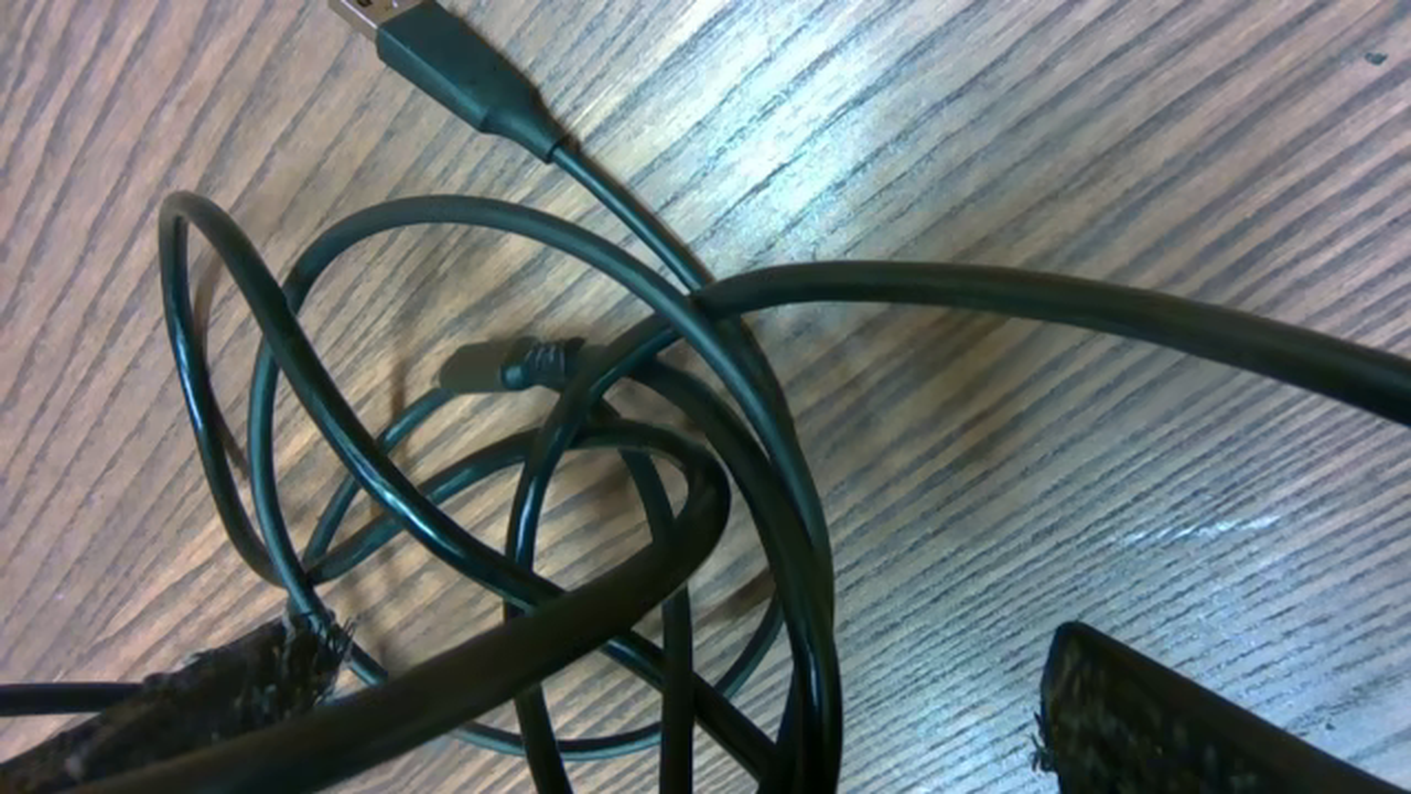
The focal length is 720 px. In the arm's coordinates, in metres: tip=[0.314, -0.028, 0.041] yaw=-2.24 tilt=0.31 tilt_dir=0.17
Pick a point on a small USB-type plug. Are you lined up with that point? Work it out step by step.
Small USB-type plug: at (433, 47)
Going straight down, the gripper lands at: (760, 511)
Gap right in the image ≈ -0.065 m
Gap up in the image ≈ 0.089 m
Image right, in the arm's axes = (cos(yaw), sin(yaw)) = (cos(-2.24), sin(-2.24)) = (-0.620, -0.784)
Image up, in the arm's axes = (-sin(yaw), cos(yaw)) = (0.784, -0.620)
Move = gap right * image right + gap up * image up = -0.065 * (-0.620, -0.784) + 0.089 * (0.784, -0.620) = (0.110, -0.004) m
New position = tip + move = (0.314, -0.028) + (0.110, -0.004) = (0.424, -0.032) m
Distance to move = sqrt(0.110^2 + (-0.004)^2) = 0.110 m
Lined up (within 0.02 m)? 0.110 >= 0.02, so no
